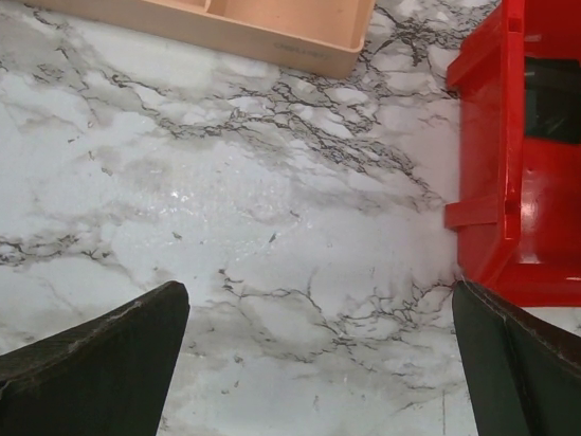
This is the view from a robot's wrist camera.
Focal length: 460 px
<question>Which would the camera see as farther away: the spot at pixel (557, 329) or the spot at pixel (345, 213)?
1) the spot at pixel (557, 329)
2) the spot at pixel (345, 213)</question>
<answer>2</answer>
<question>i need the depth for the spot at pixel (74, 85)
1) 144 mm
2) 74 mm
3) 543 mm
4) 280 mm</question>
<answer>4</answer>
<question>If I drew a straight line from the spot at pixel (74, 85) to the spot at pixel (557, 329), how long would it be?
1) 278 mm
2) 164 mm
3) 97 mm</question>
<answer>1</answer>
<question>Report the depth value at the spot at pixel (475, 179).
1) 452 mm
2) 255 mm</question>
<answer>2</answer>
